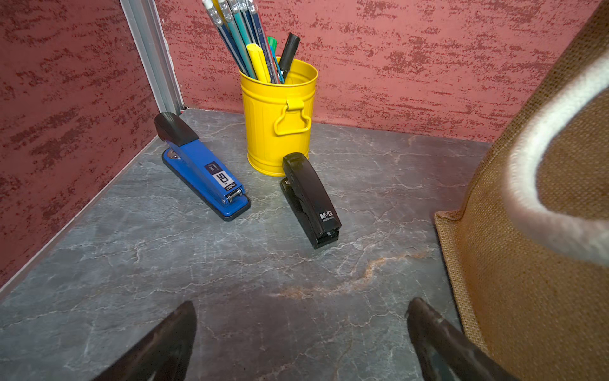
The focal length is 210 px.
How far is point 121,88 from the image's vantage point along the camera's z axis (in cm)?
33.2

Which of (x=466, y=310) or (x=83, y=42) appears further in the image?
(x=83, y=42)

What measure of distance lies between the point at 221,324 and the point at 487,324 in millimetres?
212

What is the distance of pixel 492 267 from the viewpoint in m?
0.174

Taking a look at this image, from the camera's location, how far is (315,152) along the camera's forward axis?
0.345 meters

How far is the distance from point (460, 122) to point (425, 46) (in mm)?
165

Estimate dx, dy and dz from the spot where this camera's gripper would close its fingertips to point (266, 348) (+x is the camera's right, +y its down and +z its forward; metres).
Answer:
(-0.026, 0.062, 0.069)

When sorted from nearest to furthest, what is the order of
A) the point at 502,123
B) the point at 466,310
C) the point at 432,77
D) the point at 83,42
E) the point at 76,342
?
the point at 76,342, the point at 466,310, the point at 83,42, the point at 432,77, the point at 502,123

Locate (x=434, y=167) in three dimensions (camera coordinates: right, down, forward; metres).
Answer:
(0.211, -0.033, 0.342)

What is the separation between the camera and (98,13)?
0.285 metres

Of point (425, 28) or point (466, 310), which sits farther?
point (425, 28)

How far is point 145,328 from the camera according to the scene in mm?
165

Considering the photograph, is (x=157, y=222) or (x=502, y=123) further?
(x=502, y=123)

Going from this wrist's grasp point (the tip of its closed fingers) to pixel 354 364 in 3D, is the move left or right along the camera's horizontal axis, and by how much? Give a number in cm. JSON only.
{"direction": "right", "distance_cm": 4.0}

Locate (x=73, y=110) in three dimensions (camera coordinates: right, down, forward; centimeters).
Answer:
(-28.7, -9.2, 26.8)

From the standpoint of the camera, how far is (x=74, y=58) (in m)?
0.263

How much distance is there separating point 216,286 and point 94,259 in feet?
0.387

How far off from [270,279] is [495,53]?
0.464 metres

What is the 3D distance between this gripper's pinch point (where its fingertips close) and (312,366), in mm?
96

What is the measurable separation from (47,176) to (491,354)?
0.469 metres

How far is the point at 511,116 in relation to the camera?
405 mm

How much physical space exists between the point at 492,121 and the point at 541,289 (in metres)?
0.405

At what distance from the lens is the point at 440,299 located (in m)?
0.200

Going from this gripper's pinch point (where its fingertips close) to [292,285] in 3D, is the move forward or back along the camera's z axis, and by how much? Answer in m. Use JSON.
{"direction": "forward", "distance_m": 0.103}

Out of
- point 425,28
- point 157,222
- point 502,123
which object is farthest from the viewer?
point 502,123

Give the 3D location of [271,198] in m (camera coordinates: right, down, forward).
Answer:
(-0.038, 0.010, 0.267)

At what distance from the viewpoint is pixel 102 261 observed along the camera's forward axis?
0.198 meters
